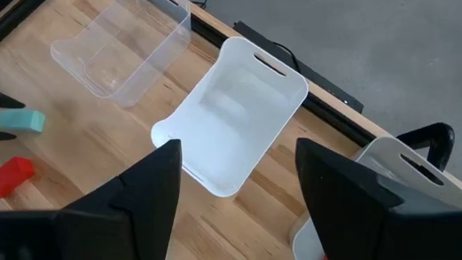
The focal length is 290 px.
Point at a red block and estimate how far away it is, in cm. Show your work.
Pixel: (15, 171)
Opposite edges: (0, 168), (15, 187)
Size in the image = √((15 - 0)² + (187 - 168)²) = 24 px
Actual size ≈ 3.7 cm
Distance = focal length · actual size / size in the image = 290 · 3.7 / 24 = 44.7 cm
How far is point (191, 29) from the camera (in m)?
0.514
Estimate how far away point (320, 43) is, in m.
1.445
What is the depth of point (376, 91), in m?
1.352
